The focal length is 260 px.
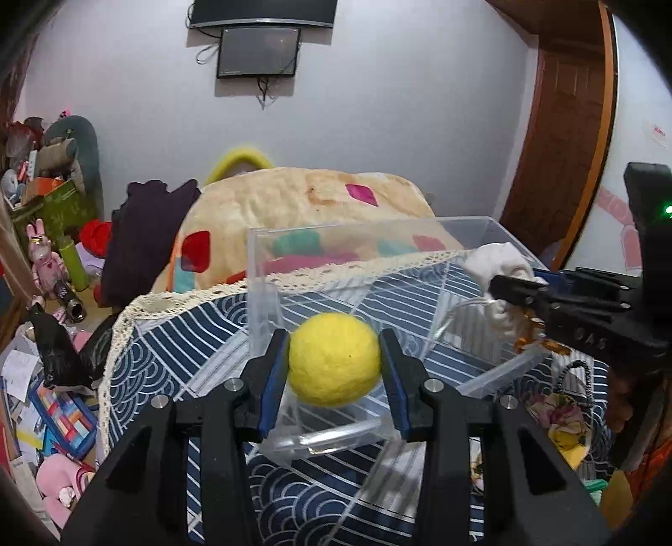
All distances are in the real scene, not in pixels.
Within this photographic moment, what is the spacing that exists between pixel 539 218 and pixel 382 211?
1.823 metres

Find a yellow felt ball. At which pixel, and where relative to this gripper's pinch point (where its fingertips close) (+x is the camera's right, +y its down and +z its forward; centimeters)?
(334, 363), offset (-0.1, 0.3, -3.0)

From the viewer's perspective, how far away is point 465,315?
0.756 ft

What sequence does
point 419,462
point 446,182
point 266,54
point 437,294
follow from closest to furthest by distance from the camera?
point 419,462 < point 437,294 < point 266,54 < point 446,182

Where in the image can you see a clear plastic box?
[336, 235]

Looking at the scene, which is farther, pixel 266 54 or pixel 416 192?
pixel 266 54

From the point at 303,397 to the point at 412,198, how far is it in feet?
2.528

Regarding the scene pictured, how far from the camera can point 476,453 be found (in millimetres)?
133

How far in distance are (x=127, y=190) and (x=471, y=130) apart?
2.033 m

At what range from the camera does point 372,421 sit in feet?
0.307

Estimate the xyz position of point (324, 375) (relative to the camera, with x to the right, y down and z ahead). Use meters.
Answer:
(-0.005, 0.042, 0.099)

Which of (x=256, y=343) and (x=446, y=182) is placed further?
(x=446, y=182)

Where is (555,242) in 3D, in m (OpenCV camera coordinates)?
(1.696, -0.227, 1.458)

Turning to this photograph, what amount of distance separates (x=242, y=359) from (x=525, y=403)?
0.800ft

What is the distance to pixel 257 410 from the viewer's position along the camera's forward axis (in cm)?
6.8

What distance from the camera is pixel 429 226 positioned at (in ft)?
0.795

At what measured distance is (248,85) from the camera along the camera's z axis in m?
1.014

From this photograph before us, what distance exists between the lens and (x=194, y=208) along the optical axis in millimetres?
539

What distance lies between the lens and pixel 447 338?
0.214 metres
